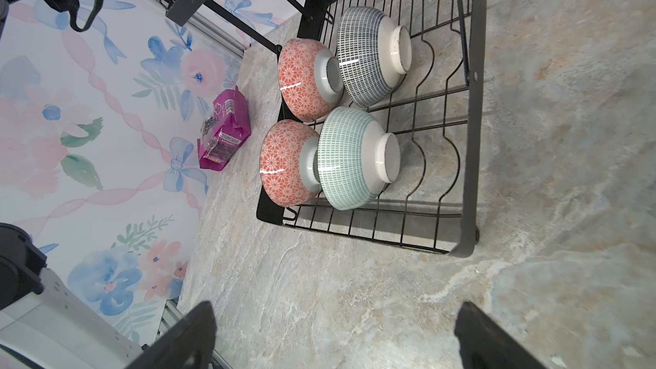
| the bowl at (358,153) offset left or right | right by 18 mm |
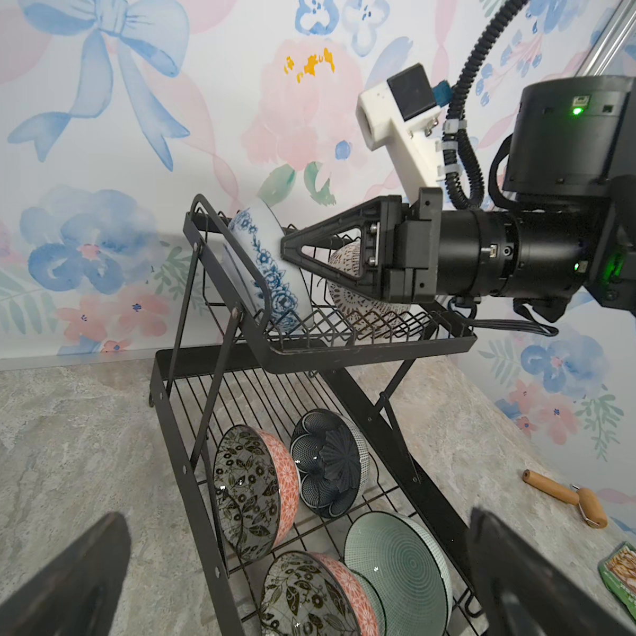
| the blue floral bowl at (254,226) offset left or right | left by 37 mm |
